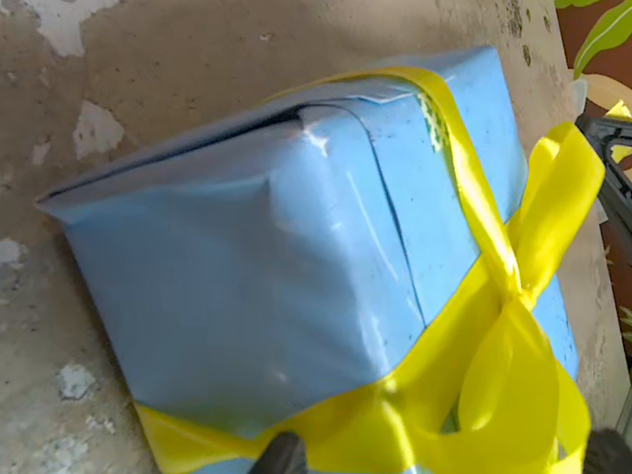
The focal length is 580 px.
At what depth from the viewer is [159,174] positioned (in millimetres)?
138

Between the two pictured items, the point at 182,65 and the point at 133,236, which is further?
the point at 182,65

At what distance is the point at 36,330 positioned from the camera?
0.162 meters

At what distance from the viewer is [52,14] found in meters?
0.168

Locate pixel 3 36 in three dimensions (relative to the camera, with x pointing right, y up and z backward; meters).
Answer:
(-0.074, 0.048, -0.160)

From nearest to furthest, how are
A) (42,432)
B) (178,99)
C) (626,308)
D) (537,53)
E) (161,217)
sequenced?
1. (161,217)
2. (42,432)
3. (178,99)
4. (537,53)
5. (626,308)

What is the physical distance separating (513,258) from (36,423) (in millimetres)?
122

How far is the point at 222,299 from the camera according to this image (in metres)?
0.138

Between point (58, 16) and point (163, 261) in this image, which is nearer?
point (163, 261)

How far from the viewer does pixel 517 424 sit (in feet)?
0.424

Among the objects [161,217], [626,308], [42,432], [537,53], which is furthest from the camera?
[626,308]

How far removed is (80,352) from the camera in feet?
0.556

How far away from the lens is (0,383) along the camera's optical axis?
0.511 feet

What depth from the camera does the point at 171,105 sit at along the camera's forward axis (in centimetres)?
19.4

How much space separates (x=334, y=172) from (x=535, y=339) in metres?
0.069

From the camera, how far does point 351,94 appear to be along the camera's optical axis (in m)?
0.137

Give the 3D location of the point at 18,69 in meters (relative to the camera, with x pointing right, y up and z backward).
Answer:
(-0.071, 0.041, -0.162)

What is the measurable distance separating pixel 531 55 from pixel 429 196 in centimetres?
40.3

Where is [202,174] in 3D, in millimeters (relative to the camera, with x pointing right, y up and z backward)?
(-22, 13, -128)

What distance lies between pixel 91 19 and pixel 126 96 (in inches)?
0.86

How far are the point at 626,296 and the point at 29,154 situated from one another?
0.653 m

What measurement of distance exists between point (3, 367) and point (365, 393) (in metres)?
0.083

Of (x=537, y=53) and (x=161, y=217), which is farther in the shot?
(x=537, y=53)
